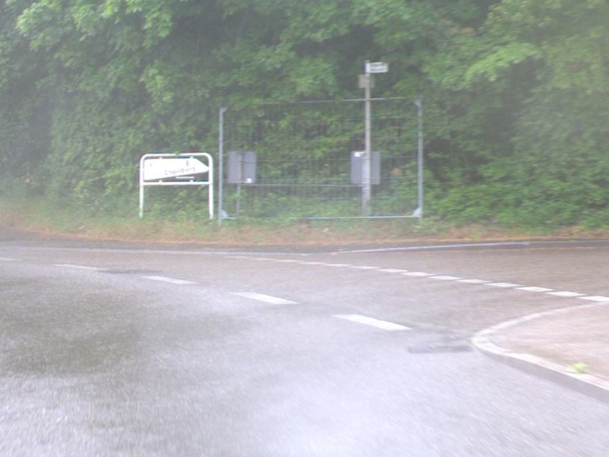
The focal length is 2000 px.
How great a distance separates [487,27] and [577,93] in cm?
172

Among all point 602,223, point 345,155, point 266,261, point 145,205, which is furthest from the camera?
point 145,205

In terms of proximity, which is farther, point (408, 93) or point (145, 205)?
point (145, 205)

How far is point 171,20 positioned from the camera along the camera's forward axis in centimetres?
2993

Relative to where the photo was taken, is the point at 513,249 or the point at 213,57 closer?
the point at 513,249

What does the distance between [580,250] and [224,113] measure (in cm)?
772

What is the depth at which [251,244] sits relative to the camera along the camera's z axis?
29.7 m

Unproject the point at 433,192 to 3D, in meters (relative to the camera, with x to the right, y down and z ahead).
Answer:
(1.95, -0.55, 30.29)

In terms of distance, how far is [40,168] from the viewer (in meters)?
37.6

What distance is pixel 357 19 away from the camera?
99.2ft

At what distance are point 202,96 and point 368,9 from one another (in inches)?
131

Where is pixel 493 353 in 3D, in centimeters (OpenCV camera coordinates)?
(142, 93, 1503)

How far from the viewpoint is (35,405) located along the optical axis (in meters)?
12.1

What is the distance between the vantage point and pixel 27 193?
1445 inches

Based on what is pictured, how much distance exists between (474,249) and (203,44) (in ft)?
21.4

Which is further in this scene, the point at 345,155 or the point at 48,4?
the point at 48,4

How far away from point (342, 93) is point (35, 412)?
19.5 metres

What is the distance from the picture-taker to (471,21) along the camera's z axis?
29869 millimetres

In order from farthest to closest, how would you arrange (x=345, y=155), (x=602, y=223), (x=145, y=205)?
(x=145, y=205) → (x=345, y=155) → (x=602, y=223)

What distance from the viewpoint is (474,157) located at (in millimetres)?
30579

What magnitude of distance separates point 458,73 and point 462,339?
13192 mm

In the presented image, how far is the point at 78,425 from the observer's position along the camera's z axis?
1116cm

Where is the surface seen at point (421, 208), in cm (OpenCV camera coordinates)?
(178, -30, 3039)
